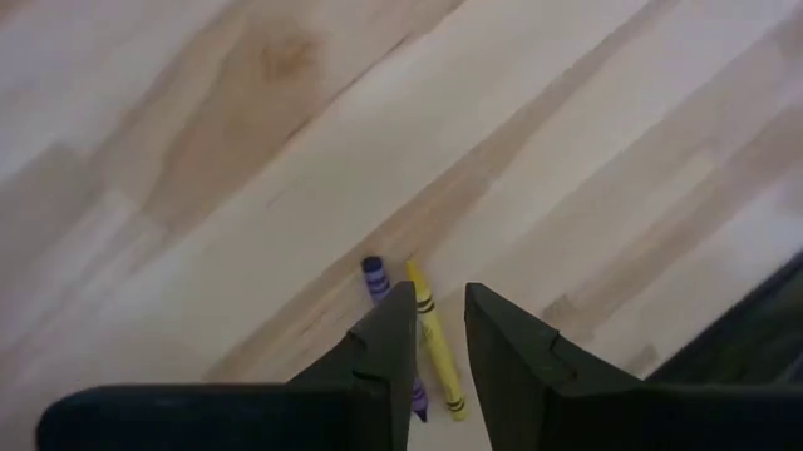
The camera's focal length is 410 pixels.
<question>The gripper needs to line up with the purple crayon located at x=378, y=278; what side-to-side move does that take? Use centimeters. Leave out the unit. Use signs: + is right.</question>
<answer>-2.0</answer>
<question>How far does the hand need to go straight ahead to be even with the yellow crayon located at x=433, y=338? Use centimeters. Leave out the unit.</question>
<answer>5.3</answer>
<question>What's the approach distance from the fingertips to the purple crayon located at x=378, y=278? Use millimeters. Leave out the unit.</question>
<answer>42</answer>
